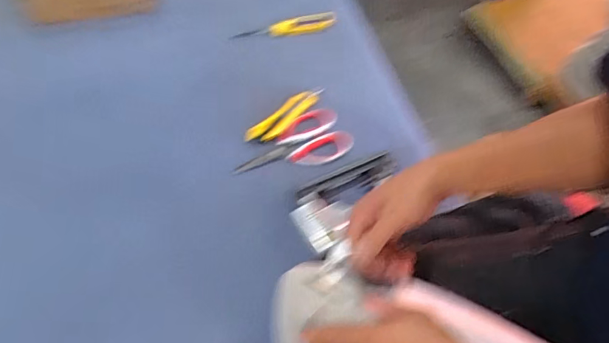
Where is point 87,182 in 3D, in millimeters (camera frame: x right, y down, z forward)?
(-395, 20, 791)

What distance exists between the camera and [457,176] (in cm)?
43.5

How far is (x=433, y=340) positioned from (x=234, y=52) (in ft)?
2.36

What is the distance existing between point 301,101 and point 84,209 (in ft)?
1.46

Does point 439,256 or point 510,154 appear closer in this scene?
point 510,154

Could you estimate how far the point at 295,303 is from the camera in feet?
1.43

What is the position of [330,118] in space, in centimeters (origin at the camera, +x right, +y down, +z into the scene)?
(4.7, -9.7, 79.4)

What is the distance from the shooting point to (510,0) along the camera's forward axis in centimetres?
201.9

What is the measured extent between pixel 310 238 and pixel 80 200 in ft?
1.50

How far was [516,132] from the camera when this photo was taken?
436mm

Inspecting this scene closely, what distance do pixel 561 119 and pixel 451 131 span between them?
146.0 centimetres

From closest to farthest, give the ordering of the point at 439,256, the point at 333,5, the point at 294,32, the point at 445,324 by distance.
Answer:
the point at 445,324
the point at 439,256
the point at 294,32
the point at 333,5

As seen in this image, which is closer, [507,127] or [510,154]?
[510,154]

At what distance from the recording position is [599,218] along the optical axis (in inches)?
19.45

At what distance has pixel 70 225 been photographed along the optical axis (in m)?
0.80

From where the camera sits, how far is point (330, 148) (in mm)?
739

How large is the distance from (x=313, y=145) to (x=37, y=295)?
1.877 ft

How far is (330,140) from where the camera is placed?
2.452 feet

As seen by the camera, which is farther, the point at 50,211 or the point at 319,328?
the point at 50,211

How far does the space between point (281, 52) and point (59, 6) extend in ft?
1.48

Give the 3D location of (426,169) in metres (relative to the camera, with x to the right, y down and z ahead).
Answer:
(0.124, -0.002, 0.440)

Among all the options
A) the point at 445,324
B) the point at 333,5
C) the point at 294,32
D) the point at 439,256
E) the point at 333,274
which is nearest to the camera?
the point at 445,324

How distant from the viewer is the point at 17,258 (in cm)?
79.1
